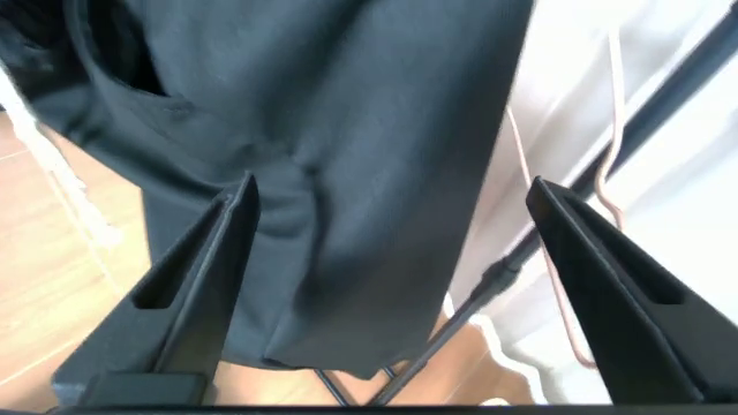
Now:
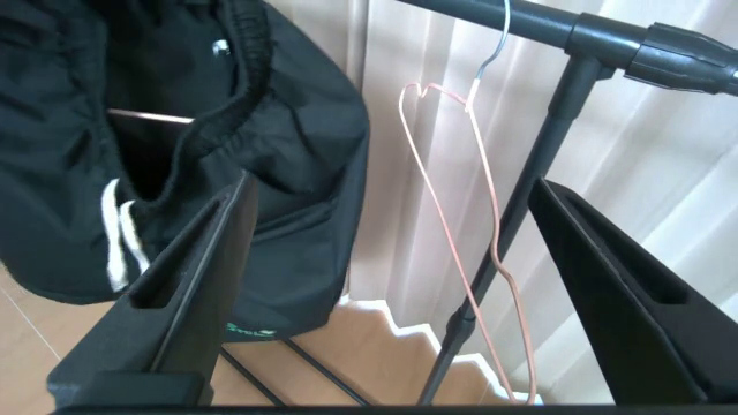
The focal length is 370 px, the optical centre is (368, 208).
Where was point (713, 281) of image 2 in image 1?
out of view
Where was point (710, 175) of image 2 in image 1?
out of view
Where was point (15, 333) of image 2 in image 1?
[46, 202]
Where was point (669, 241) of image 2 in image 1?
out of view
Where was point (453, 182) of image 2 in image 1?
[509, 135]
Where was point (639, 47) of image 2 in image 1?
out of view
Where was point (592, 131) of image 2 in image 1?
[696, 99]
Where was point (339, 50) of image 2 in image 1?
out of view
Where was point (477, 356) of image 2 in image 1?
[484, 321]
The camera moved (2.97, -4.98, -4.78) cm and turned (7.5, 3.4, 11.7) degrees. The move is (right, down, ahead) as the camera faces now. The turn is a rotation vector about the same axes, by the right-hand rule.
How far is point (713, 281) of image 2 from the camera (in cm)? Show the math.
Match in image 1: out of view, so can't triangulate
Depth by eye ≈ 66.8 cm
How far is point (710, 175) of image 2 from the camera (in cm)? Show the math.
Match in image 1: out of view, so can't triangulate
Depth by eye ≈ 57.6 cm
